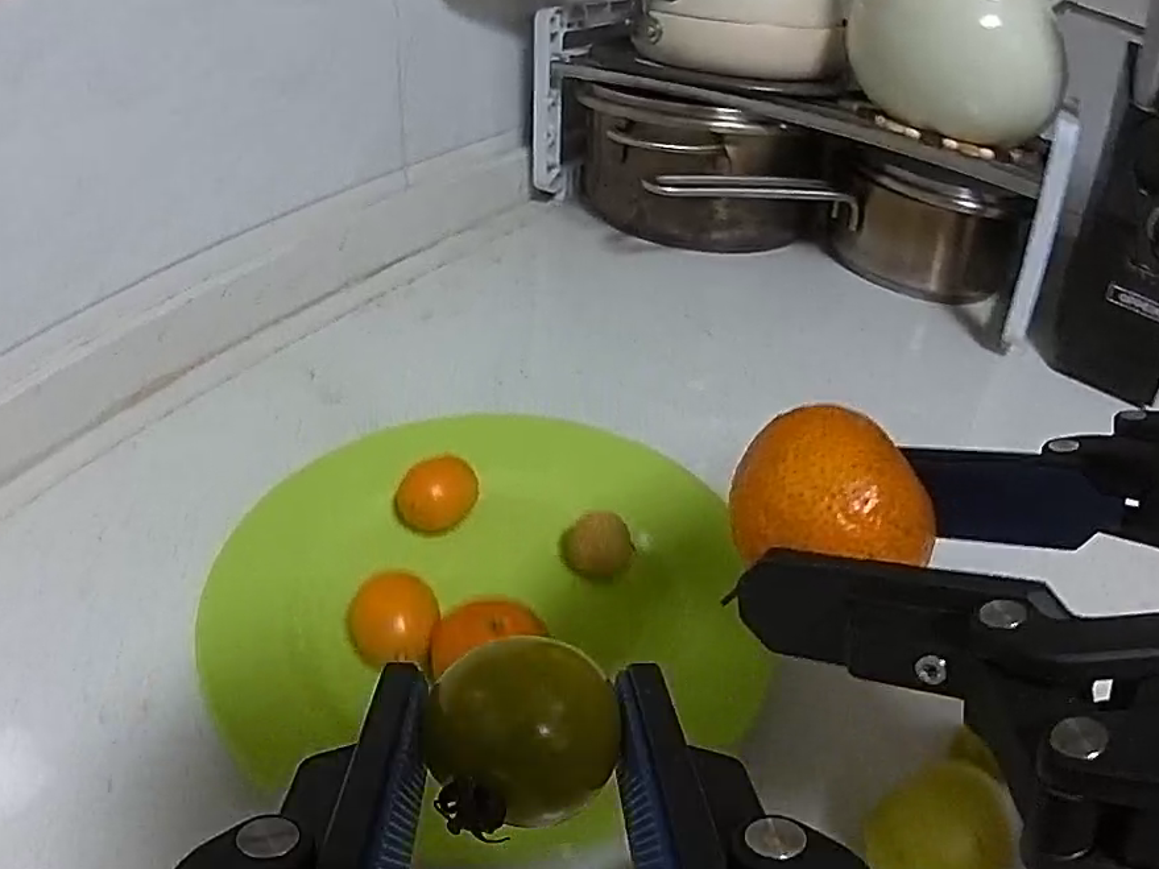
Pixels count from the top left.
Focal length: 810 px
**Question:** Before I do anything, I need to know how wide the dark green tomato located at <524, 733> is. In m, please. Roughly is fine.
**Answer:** 0.03

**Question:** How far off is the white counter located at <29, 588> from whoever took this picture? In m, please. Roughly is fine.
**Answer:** 0.33

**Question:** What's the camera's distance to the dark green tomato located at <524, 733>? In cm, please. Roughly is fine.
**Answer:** 10

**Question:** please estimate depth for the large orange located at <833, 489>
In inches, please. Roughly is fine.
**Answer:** 5

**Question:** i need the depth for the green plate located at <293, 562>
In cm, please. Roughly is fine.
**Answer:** 32

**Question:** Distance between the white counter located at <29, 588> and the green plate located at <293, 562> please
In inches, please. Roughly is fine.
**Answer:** 5

